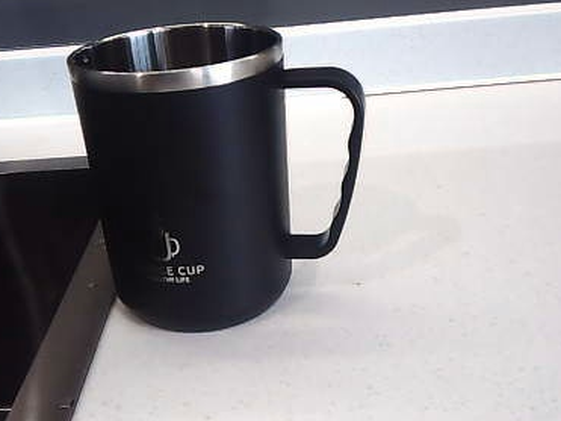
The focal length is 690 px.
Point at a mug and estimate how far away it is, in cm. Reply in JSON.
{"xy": [180, 102], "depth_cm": 24.0}
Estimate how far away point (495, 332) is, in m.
0.281
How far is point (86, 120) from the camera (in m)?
0.260
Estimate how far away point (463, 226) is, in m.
0.362
